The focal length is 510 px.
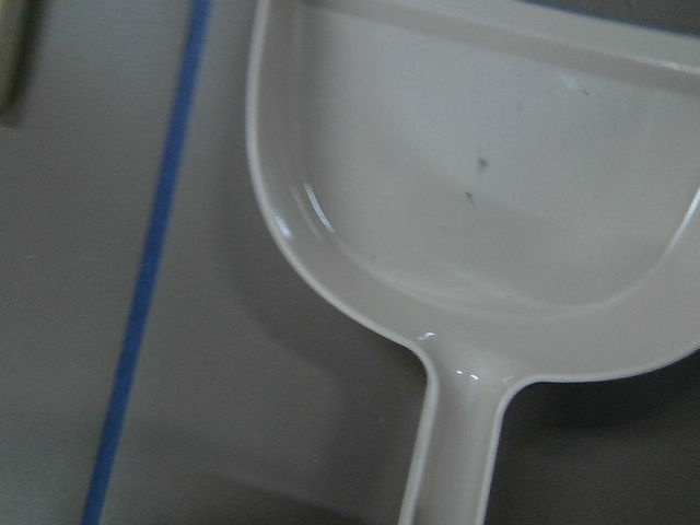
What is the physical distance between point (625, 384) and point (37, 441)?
0.962 ft

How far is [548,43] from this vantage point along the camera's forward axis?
238 millimetres

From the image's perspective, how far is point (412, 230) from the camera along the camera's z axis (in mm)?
246

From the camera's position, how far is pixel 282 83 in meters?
0.24

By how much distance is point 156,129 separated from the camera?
0.814 feet

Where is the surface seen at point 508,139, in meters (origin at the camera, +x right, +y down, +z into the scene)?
(0.075, -0.060, 0.242)

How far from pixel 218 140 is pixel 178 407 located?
13.4 centimetres

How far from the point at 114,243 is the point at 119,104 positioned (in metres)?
0.07

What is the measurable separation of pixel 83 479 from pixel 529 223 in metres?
0.26

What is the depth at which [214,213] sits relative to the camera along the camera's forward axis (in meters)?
0.25

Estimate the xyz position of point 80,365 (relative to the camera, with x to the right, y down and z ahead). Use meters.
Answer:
(-0.135, 0.050, 0.255)

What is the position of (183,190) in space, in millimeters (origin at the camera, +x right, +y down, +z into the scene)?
(-82, -37, 249)

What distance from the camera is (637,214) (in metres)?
0.24

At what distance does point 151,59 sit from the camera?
0.808 feet

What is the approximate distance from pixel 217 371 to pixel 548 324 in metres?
0.16

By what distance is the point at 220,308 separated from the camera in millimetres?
251

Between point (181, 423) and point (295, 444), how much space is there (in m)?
0.06

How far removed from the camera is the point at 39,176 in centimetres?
25.1

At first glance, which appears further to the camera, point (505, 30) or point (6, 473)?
point (6, 473)
